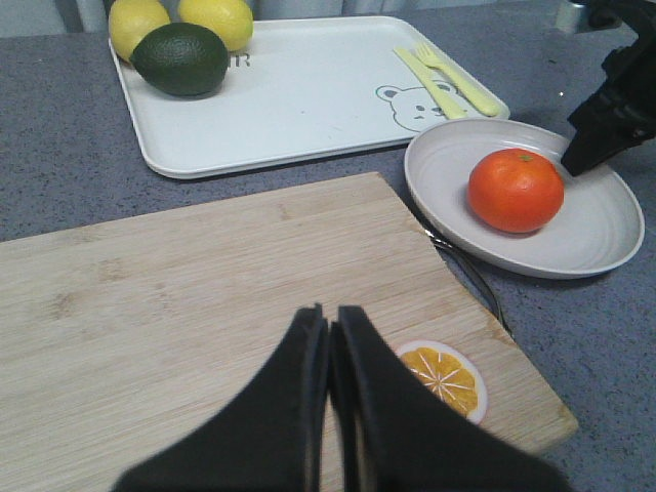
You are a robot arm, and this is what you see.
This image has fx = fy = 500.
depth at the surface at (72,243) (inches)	12.9
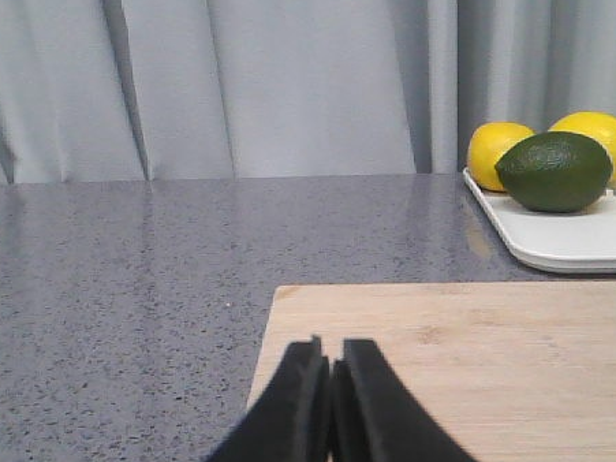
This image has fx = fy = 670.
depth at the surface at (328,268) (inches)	17.6
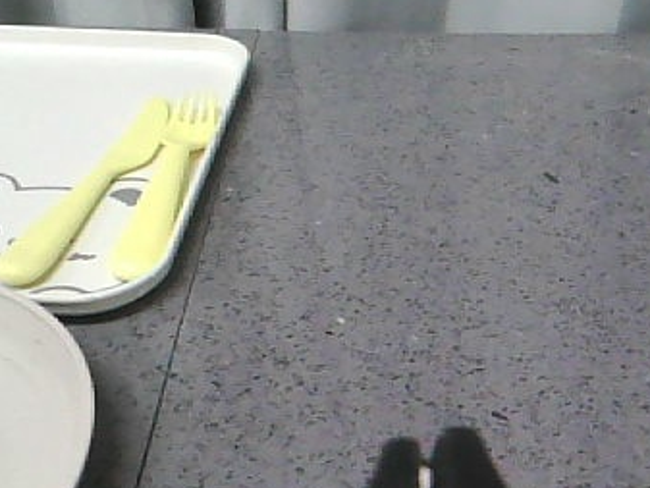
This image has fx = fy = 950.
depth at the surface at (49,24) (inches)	26.7
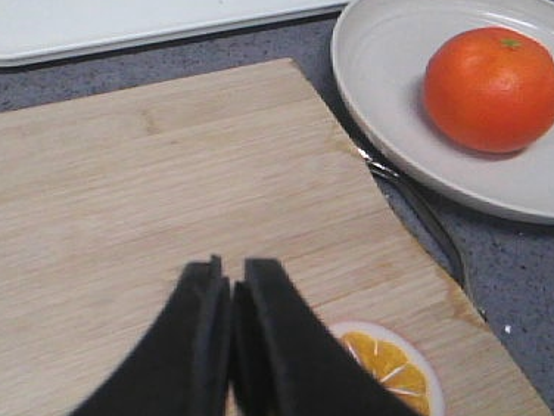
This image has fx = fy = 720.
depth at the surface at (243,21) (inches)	16.8
